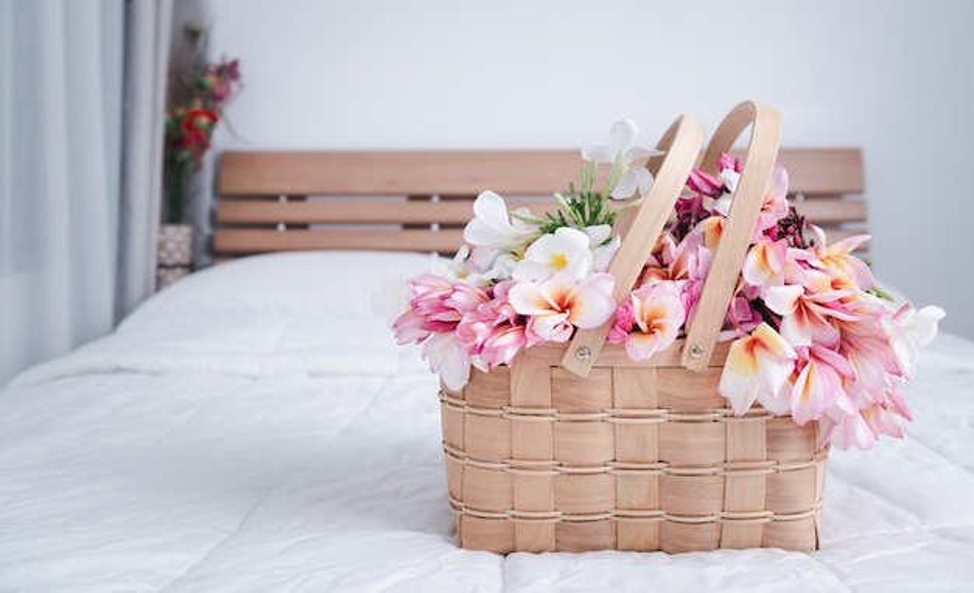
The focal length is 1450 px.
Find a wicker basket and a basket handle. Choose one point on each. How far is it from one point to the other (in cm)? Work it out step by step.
Wicker basket: pixel (637, 417), depth ≈ 113.6 cm
Basket handle: pixel (735, 223), depth ≈ 112.5 cm
Offset across the image ≈ 16.9 cm
Depth offset = 113.6 - 112.5 = 1.1 cm
Total distance = √(offset across the image² + depth offset²) = √(16.9² + 1.1²) = 16.9 cm
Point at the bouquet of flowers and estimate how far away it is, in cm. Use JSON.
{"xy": [766, 321], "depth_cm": 114.3}
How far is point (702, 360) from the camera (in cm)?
112.2
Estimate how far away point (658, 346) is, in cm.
110.9
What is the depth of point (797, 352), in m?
1.122
